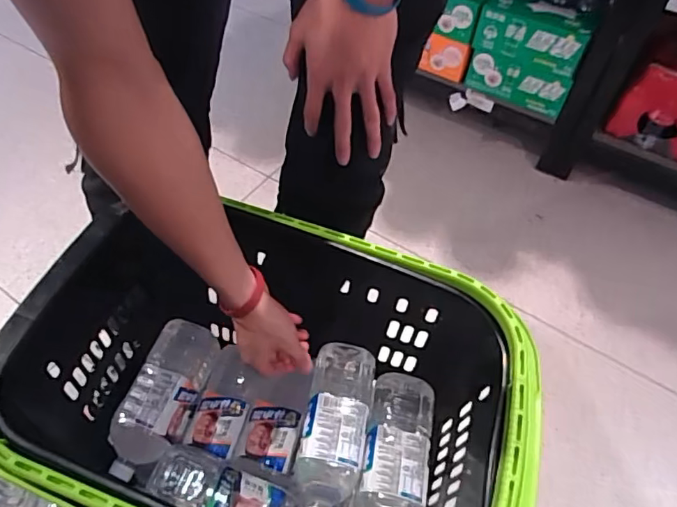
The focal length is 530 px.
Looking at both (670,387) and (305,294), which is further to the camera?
(670,387)

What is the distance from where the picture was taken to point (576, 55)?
1205mm

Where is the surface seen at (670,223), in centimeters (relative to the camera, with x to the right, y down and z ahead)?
(83.5, -7.5, 140.7)

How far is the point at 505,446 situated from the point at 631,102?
1.013 m

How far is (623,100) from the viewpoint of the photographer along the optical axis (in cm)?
123.6

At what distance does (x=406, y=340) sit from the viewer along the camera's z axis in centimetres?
70.1

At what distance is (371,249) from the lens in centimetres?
62.9

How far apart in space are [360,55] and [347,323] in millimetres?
342

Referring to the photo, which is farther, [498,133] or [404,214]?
[498,133]

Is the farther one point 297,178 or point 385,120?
point 297,178

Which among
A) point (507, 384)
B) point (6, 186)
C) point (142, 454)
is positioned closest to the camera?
point (507, 384)

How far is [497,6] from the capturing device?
123.7 centimetres

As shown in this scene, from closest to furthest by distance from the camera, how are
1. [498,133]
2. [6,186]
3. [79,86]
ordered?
1. [79,86]
2. [498,133]
3. [6,186]

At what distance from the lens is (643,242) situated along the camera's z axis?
1.355 meters

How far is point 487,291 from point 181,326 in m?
0.447

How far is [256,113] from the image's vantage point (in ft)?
4.542

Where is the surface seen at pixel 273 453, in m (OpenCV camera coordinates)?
(-0.089, 0.273, 0.706)

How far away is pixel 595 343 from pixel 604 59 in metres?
0.604

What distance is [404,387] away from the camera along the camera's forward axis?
0.723 m

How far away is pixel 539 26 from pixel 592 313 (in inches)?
25.08

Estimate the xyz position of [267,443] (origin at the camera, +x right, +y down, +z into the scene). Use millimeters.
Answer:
(-98, 261, 710)

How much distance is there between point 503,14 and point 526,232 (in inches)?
19.65

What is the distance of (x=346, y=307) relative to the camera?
2.291ft
